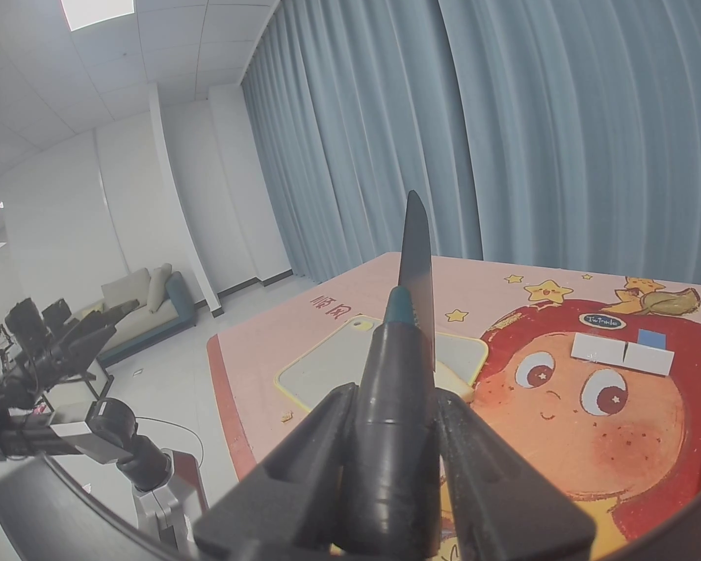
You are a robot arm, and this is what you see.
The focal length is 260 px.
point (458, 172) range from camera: 3 feet.
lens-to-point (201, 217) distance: 11 feet.
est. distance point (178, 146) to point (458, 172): 12 feet.
